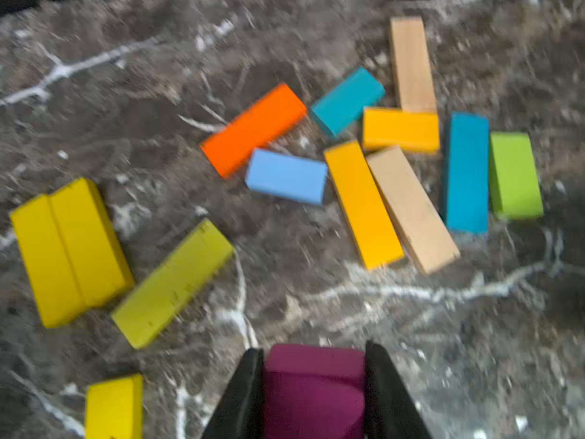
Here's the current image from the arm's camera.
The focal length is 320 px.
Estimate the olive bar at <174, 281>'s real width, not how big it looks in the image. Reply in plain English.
Around 0.034 metres across.
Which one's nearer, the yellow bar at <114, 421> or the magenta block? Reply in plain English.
the magenta block
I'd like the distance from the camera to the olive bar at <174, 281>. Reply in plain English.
The olive bar at <174, 281> sits about 0.230 metres away.
